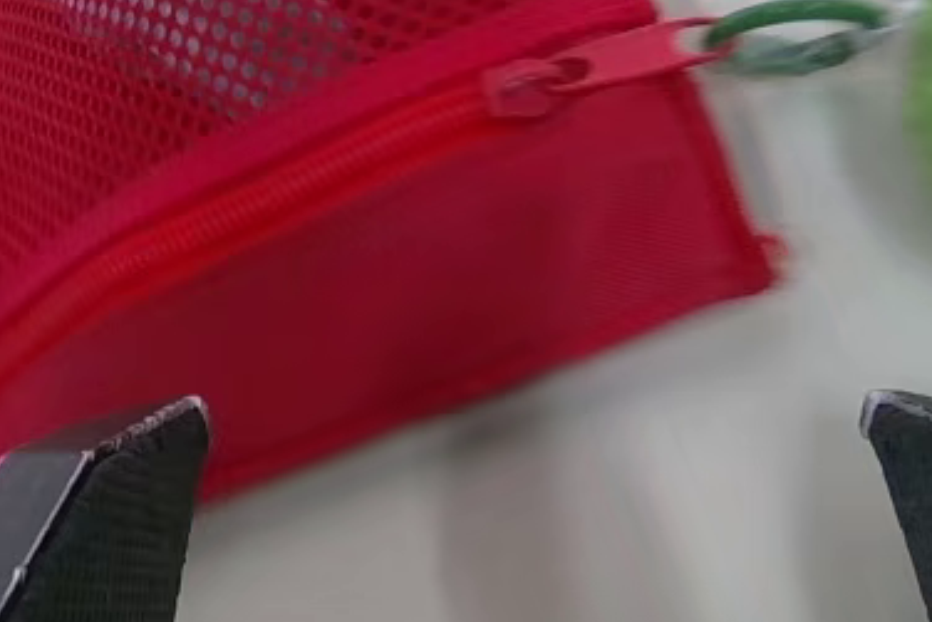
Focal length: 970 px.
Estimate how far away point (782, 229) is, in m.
0.12
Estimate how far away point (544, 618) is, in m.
0.12
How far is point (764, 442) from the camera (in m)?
0.12
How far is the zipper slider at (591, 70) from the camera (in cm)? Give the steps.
Real size: about 2.5 cm
Edge pixels: (488, 100), (681, 45)
Apparent size = sqrt((681 - 488)^2 + (100 - 45)^2) = 201 px
Distance = focal length * real size / apparent size = 970 * 2.5 / 201 = 12.1 cm
